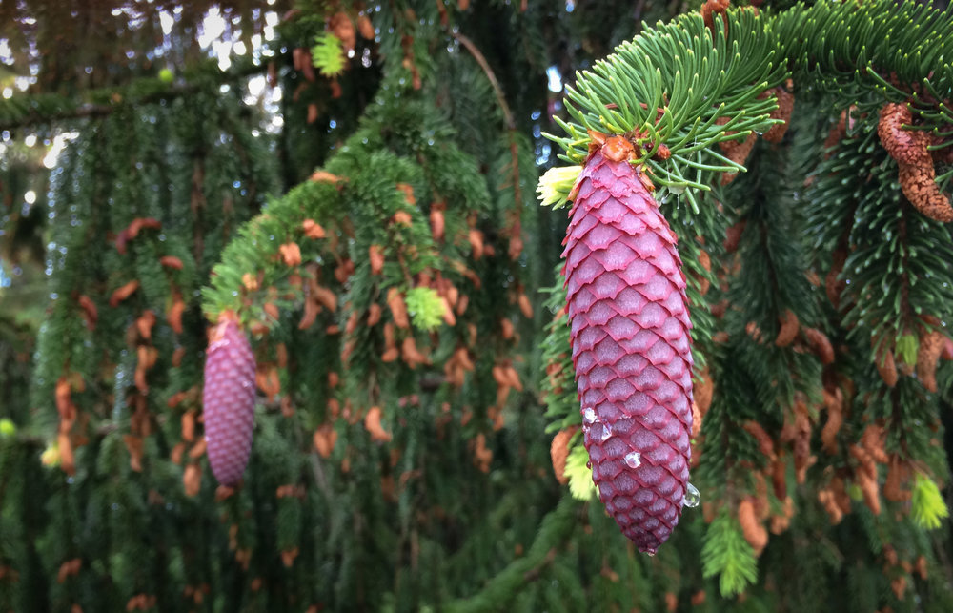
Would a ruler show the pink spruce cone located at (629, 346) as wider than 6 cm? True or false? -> false
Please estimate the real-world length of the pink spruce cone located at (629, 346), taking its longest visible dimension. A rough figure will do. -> ~11 cm
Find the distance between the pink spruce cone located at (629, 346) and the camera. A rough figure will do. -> ~22 cm
